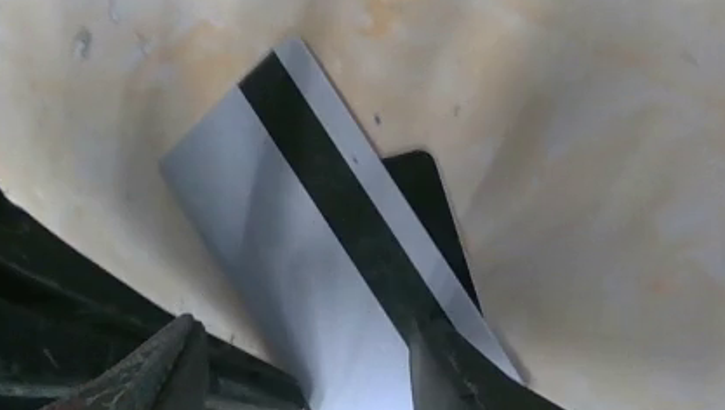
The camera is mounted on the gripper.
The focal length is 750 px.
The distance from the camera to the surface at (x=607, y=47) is 121 mm.
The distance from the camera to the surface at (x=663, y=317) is 130 mm.
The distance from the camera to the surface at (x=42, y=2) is 184 mm.
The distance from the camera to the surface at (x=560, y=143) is 130 mm.
